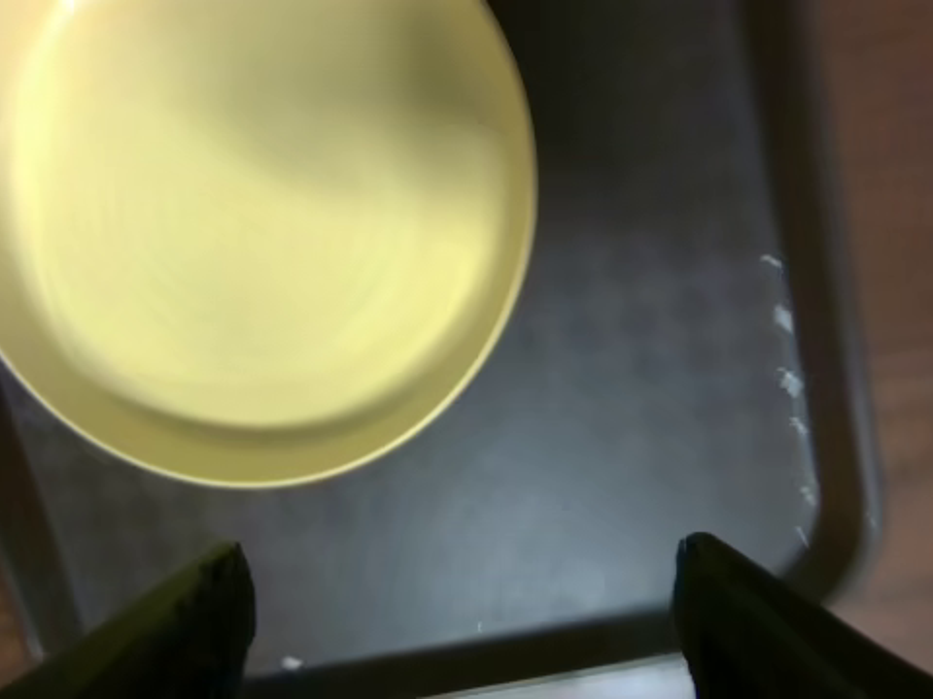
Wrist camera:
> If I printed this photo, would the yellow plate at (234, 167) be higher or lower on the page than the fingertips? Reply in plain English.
In the photo, the yellow plate at (234, 167) appears higher than the fingertips.
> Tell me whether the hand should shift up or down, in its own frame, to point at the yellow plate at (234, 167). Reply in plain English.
For pointing at the yellow plate at (234, 167), the required vertical shift in the gripper's own frame is up.
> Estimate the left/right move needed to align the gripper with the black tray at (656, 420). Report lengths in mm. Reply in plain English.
Measured left/right from the fingertips, the black tray at (656, 420) sits 70 mm to the right.
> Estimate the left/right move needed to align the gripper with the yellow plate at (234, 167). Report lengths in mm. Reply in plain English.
Measured left/right from the fingertips, the yellow plate at (234, 167) sits 71 mm to the left.
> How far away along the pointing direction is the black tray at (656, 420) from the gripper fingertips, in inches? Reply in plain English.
Looking down the gripper's axis, the fingertips are behind the black tray at (656, 420) by 4.3 in.
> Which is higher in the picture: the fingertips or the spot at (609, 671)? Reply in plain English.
The fingertips are higher in the picture.
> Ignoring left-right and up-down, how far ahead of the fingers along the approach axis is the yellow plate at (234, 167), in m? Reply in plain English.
Only counting the approach direction, the yellow plate at (234, 167) is forward of the fingertip plane by 0.142 m.
